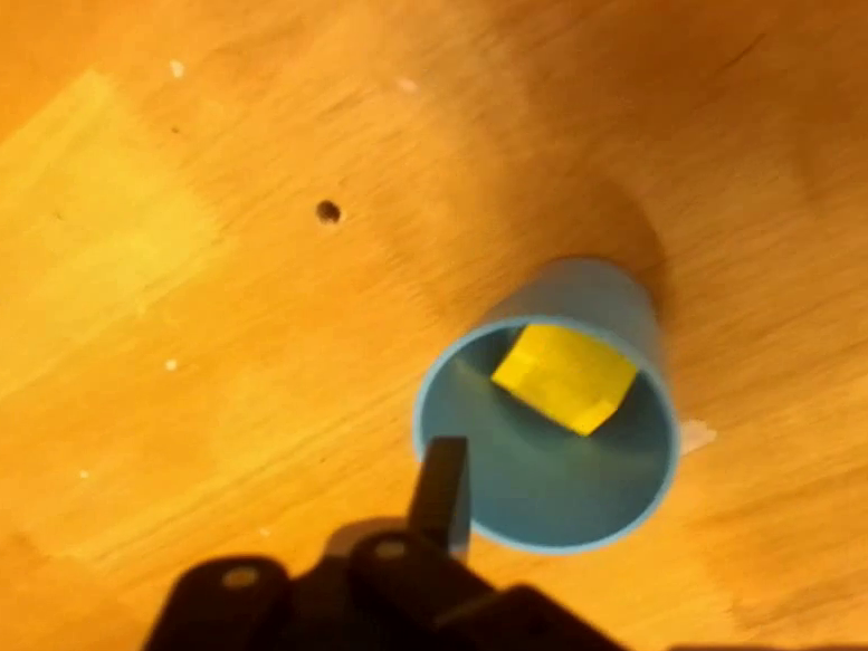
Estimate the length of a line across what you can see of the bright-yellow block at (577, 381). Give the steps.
Actual span ~ 3.8 cm
Edge pixels: (515, 341), (618, 407)
Span in pixels = sqrt((618 - 515)**2 + (407 - 341)**2) = 122 px
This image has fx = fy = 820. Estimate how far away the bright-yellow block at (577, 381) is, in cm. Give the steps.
Depth = focal length * actual span / span in pixels = 820 * 3.8 / 122 = 25.5 cm
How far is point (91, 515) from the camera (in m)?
0.397
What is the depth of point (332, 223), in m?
0.300
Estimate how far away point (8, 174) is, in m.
0.315
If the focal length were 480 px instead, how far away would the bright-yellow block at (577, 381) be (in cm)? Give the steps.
Depth = focal length * actual span / span in pixels = 480 * 3.8 / 122 = 15.0 cm
